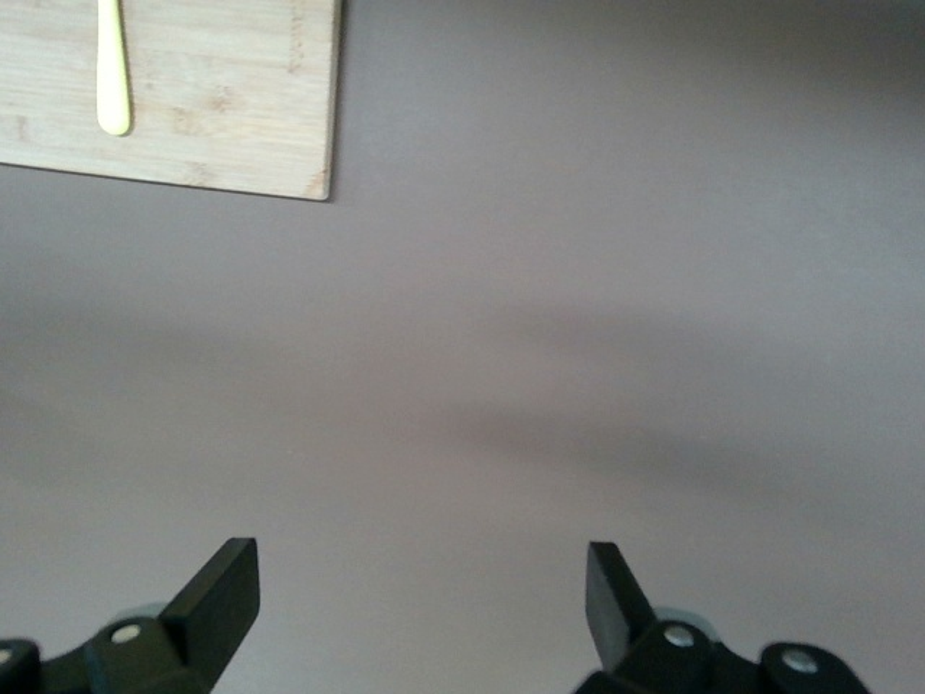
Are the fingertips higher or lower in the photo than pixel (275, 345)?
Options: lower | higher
lower
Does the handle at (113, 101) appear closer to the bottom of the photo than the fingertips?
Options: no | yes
no
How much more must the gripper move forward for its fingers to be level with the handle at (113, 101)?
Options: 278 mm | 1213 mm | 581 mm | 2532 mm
278 mm
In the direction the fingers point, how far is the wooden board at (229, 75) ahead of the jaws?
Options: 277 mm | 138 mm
277 mm
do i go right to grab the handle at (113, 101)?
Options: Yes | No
No
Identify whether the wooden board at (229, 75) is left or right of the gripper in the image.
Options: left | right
left
